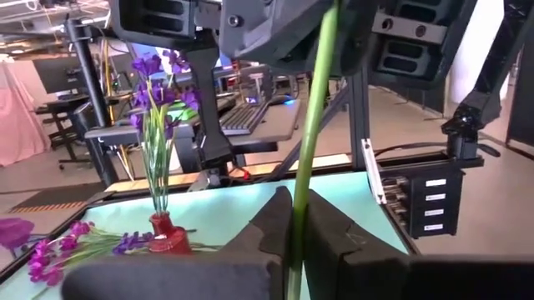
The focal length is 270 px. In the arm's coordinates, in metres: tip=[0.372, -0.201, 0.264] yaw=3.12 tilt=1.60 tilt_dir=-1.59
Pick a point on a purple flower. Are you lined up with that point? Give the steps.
Purple flower: pixel (147, 65)
Where the gripper would land, going straight down: (294, 199)
Error right in the image ≈ -0.151 m
Error up in the image ≈ 0.237 m
Image right, in the arm's axes = (cos(yaw), sin(yaw)) = (cos(3.12), sin(3.12)) = (-1.000, 0.022)
Image up, in the arm's axes = (-sin(yaw), cos(yaw)) = (-0.022, -1.000)
Move = error right × image right + error up × image up = -0.151 × (-1.000, 0.022) + 0.237 × (-0.022, -1.000) = (0.146, -0.240) m
New position = tip + move = (0.372, -0.201) + (0.146, -0.240) = (0.518, -0.441) m
Distance to move = √(0.146² + (-0.240)²) = 0.281 m
Lined up (within 0.02 m)? 0.281 ≥ 0.02, so no
